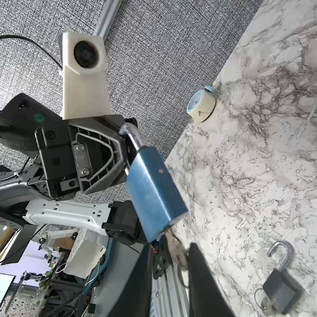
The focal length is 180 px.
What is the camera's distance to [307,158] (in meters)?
0.231

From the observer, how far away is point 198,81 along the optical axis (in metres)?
0.666

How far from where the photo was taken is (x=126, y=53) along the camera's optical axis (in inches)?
23.74

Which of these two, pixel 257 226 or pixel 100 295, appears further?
pixel 100 295

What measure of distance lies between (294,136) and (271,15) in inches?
15.28

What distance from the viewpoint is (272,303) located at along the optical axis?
0.206 metres

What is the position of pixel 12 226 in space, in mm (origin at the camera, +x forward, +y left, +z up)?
(437, 332, -144)

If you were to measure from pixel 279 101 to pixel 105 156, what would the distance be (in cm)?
32.6

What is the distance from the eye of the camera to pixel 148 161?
3.72 inches

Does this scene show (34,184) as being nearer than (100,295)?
Yes

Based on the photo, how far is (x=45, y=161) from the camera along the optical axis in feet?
0.547

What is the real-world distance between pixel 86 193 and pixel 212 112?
0.453 meters

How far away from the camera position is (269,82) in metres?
0.355

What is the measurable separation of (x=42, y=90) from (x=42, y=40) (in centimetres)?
14.1

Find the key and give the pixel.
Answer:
(175, 247)

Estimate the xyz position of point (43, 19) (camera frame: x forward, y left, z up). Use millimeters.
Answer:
(540, 339, 389)

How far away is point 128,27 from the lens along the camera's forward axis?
22.61 inches

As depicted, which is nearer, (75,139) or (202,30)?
(75,139)
